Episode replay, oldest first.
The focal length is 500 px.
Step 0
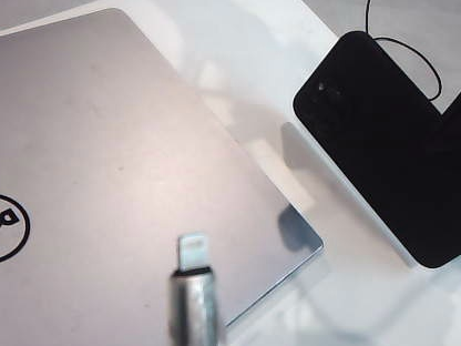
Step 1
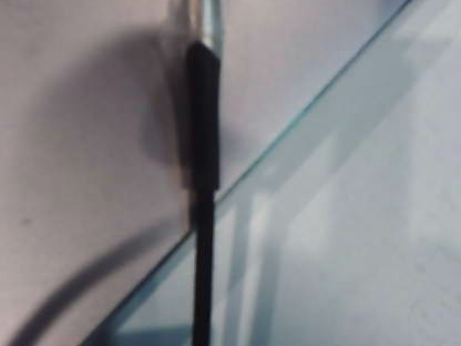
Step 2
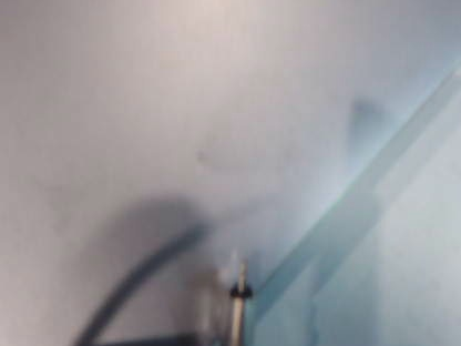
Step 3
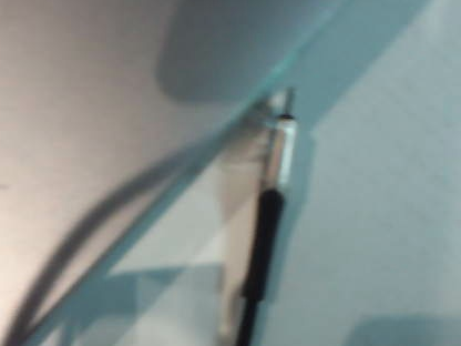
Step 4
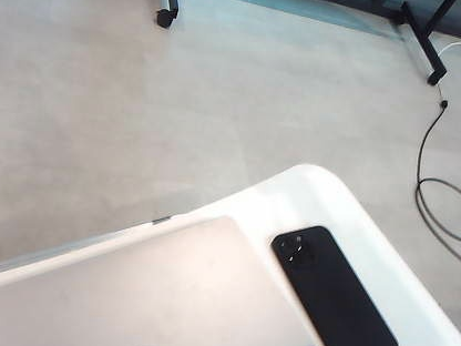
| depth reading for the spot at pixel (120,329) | 41.2 cm |
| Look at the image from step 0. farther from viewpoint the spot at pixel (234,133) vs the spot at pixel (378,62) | the spot at pixel (234,133) |
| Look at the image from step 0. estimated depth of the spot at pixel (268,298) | 30.9 cm |
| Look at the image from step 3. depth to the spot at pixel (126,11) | 10.4 cm |
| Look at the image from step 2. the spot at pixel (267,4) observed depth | 14.1 cm |
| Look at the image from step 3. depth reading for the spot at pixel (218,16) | 10.7 cm |
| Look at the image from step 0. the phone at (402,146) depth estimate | 32.9 cm |
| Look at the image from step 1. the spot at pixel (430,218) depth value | 12.5 cm |
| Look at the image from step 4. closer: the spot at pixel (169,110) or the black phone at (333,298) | the black phone at (333,298) |
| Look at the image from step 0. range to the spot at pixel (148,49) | 36.3 cm |
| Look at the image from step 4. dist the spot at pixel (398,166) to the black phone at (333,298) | 144.4 cm |
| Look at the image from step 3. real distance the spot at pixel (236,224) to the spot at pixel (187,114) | 3.2 cm |
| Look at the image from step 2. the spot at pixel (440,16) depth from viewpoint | 14.9 cm |
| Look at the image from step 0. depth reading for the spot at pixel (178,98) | 34.8 cm |
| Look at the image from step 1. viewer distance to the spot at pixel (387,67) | 13.1 cm |
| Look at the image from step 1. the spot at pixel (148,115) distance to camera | 10.0 cm |
